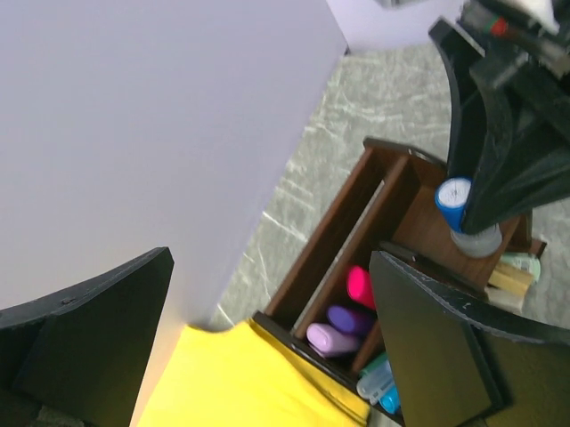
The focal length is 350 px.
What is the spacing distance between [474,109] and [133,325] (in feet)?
0.694

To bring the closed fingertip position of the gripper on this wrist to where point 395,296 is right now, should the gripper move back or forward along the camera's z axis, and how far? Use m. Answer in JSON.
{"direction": "back", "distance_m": 0.035}

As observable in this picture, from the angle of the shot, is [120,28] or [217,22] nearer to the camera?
[120,28]

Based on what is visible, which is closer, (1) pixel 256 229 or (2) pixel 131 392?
(2) pixel 131 392

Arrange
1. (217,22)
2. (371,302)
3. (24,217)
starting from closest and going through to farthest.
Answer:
1. (371,302)
2. (24,217)
3. (217,22)

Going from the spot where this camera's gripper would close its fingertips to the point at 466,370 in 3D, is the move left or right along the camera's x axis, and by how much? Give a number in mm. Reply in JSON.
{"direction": "right", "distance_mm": 43}

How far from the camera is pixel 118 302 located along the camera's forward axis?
0.102 metres

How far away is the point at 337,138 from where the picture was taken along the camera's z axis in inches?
20.73

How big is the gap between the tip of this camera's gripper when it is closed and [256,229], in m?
0.375

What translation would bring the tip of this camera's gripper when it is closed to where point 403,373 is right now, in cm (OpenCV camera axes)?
(4.3, 3.1, -4.3)

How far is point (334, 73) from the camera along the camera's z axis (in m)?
0.608

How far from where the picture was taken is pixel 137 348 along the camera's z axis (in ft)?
0.381

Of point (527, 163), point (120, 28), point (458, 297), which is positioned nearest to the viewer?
point (458, 297)

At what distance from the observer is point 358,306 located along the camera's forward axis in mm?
278

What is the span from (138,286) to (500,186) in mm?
191

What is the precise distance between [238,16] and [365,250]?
0.356m

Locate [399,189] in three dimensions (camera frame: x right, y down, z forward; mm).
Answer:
(96, -22, 289)

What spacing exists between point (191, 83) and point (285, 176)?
0.198 metres

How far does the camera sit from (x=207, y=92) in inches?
17.05

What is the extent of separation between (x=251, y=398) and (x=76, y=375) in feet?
1.034

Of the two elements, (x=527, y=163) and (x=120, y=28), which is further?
(x=120, y=28)

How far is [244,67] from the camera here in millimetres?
470

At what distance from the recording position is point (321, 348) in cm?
24.5

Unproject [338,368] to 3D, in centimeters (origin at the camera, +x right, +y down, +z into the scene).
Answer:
(3.9, 10.9, 24.6)

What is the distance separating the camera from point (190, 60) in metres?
0.408

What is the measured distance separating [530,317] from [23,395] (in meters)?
0.353

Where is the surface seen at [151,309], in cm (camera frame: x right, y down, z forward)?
(-4.9, 3.4, 12.8)
